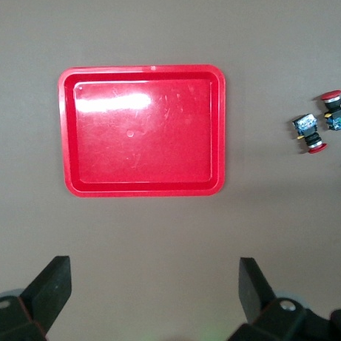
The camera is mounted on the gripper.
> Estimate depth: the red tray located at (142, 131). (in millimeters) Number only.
608
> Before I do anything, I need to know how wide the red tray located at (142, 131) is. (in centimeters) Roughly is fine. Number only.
33
